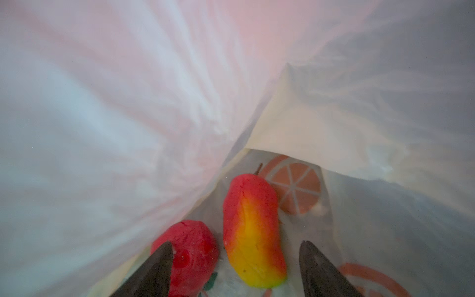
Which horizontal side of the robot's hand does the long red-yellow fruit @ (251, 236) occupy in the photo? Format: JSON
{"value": "right"}

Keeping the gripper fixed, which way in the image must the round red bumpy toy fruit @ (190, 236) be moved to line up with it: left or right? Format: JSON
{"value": "right"}

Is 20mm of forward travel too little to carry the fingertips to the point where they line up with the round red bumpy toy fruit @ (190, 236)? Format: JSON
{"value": true}

